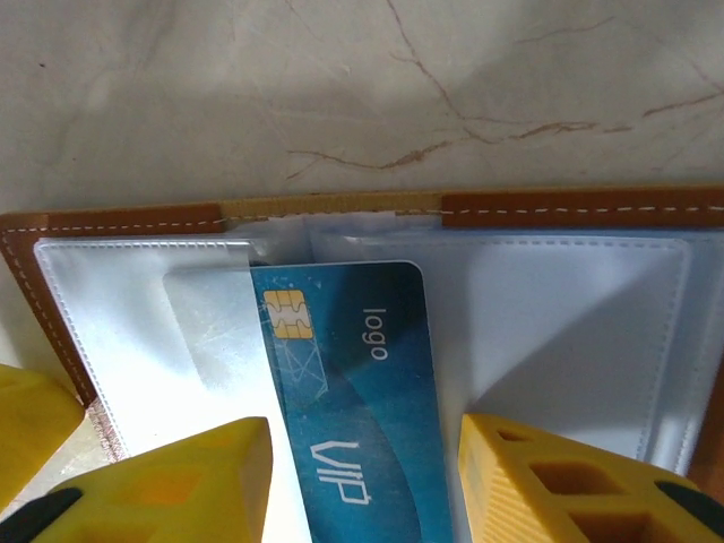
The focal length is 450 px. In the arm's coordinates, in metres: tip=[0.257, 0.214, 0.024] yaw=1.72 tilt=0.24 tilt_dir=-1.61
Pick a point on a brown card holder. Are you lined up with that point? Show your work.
Brown card holder: pixel (631, 206)
Going straight down, the gripper lands at: (367, 427)
Error right in the picture ≈ 0.042 m
Error up in the picture ≈ 0.050 m
Picture right, in the arm's axes = (cos(yaw), sin(yaw)) = (cos(1.72), sin(1.72)) = (-0.149, 0.989)
Picture up, in the arm's axes = (-sin(yaw), cos(yaw)) = (-0.989, -0.149)
Move = error right · picture right + error up · picture up = 0.042 · (-0.149, 0.989) + 0.050 · (-0.989, -0.149) = (-0.056, 0.034) m
Target = tip + move = (0.257, 0.214) + (-0.056, 0.034) = (0.201, 0.248) m
Distance to move = √((-0.056)² + 0.034²) = 0.066 m
Lined up (within 0.02 m)? 0.066 ≥ 0.02, so no
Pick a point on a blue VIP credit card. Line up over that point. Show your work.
Blue VIP credit card: pixel (345, 325)
Going straight down, the gripper lands at: (367, 427)
Error right in the picture ≈ -0.004 m
Error up in the picture ≈ 0.026 m
Picture right, in the arm's axes = (cos(yaw), sin(yaw)) = (cos(1.72), sin(1.72)) = (-0.149, 0.989)
Picture up, in the arm's axes = (-sin(yaw), cos(yaw)) = (-0.989, -0.149)
Move = error right · picture right + error up · picture up = -0.004 · (-0.149, 0.989) + 0.026 · (-0.989, -0.149) = (-0.025, -0.008) m
Target = tip + move = (0.257, 0.214) + (-0.025, -0.008) = (0.232, 0.206) m
Distance to move = √((-0.025)² + (-0.008)²) = 0.026 m
Lined up before moving (within 0.02 m)? 0.026 ≥ 0.02, so no
